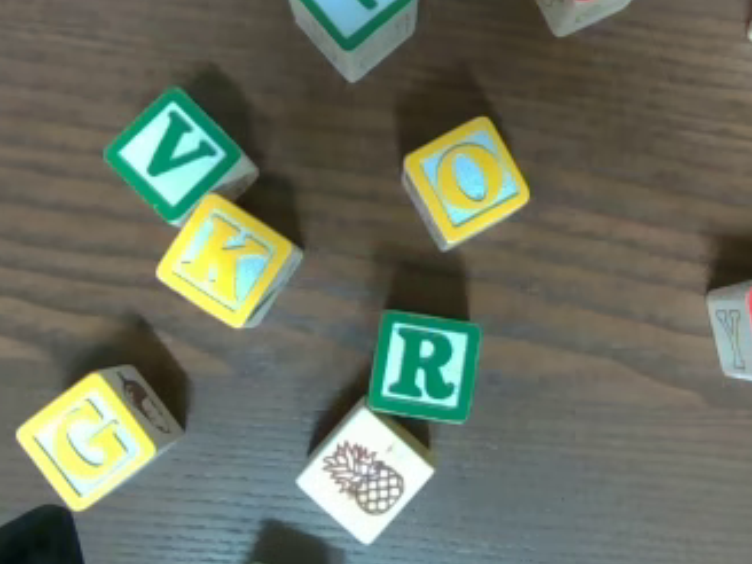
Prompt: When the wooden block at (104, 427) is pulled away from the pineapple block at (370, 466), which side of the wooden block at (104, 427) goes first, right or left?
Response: left

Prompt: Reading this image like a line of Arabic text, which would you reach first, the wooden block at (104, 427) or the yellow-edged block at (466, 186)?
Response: the yellow-edged block

